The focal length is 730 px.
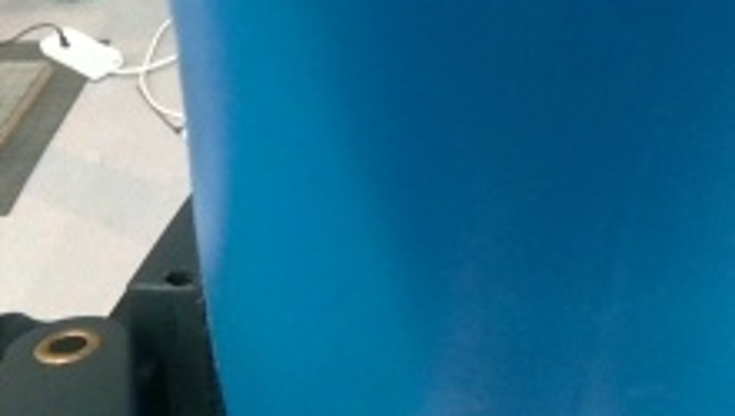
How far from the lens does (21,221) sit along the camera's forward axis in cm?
144.3

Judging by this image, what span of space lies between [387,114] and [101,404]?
0.136 ft

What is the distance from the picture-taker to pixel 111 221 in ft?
4.674

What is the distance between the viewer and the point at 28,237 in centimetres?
140.3

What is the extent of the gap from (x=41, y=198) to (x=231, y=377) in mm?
1567

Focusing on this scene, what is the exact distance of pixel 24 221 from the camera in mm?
1443

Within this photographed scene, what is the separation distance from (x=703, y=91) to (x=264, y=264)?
0.032 metres

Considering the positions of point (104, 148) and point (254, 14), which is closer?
point (254, 14)

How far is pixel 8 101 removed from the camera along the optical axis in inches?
69.37

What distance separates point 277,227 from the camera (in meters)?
0.050

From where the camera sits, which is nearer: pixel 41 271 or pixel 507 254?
pixel 507 254

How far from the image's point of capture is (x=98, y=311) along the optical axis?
1.249m

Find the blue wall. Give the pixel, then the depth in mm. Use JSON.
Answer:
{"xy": [510, 154], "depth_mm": 42}

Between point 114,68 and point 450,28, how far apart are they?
1964mm

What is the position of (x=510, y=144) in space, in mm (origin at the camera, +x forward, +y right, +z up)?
(41, 8, 4)

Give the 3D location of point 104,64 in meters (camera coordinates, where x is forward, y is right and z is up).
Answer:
(1.865, -0.678, 0.372)

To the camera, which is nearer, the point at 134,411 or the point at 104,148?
the point at 134,411

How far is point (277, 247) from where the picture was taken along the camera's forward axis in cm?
5.1
